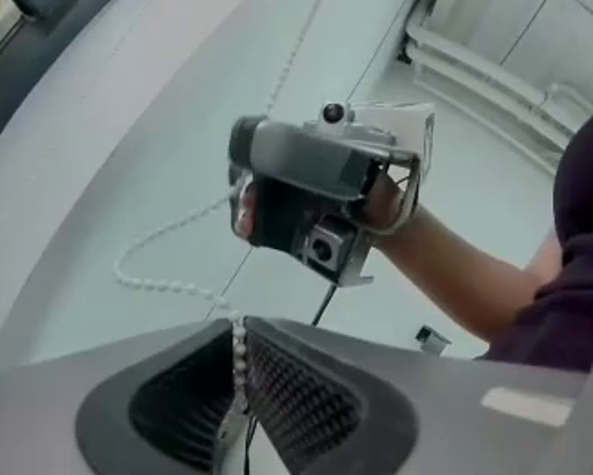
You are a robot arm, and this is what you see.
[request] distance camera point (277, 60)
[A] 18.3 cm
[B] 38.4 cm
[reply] [B]
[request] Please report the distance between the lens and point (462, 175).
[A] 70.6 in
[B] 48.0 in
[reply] [A]
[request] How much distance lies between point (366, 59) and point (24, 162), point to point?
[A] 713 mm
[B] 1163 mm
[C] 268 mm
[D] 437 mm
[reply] [B]
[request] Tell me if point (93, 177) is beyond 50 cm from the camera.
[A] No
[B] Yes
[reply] [A]
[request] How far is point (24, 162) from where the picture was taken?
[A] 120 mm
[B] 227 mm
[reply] [B]
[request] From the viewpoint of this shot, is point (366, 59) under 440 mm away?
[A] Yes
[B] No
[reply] [B]
